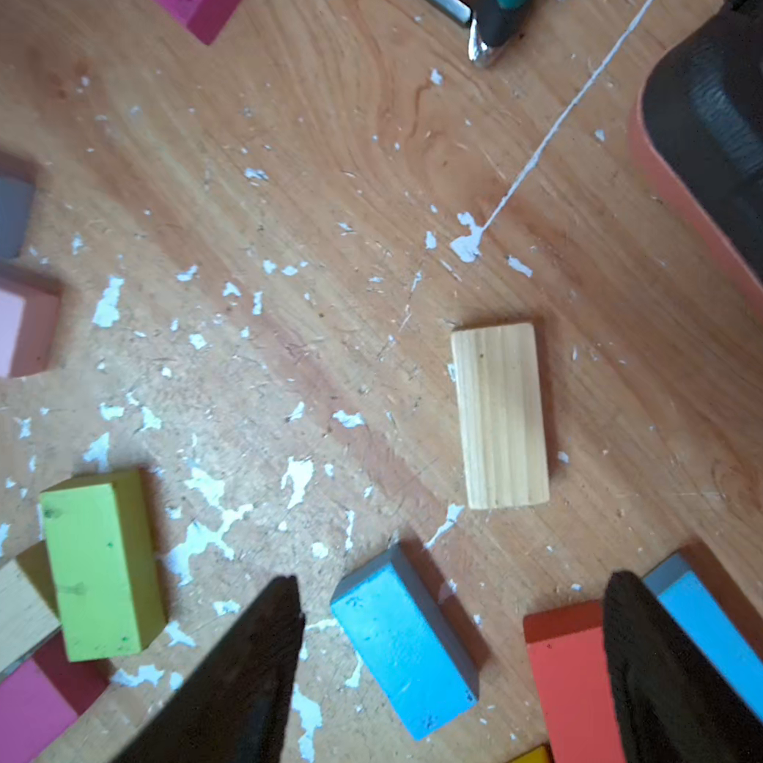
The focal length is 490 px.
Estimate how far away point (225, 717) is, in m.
0.07
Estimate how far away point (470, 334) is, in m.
0.17
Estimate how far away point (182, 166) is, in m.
0.19
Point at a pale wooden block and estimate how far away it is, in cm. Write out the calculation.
Pixel: (497, 417)
Edge pixels: (491, 325), (509, 507)
Size in pixels = √((509 - 491)² + (507 - 325)²) = 183 px
Real size ≈ 6.1 cm
Distance from the camera = focal length · real size / size in pixels = 490 · 6.1 / 183 = 16.3 cm
